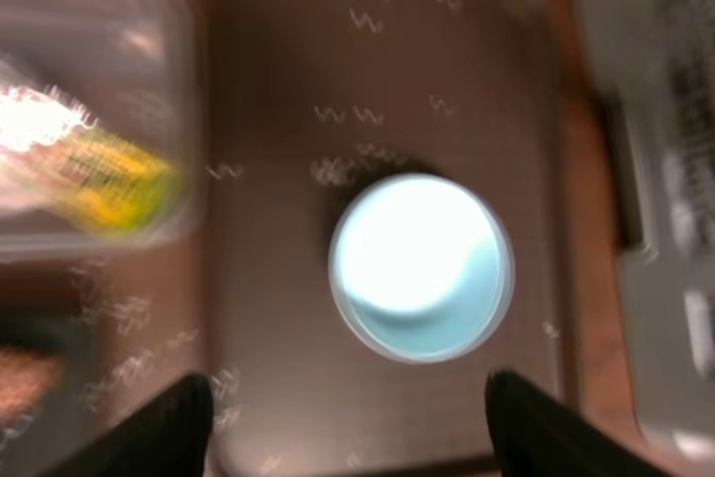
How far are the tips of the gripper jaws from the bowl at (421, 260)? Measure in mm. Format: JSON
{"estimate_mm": 246}
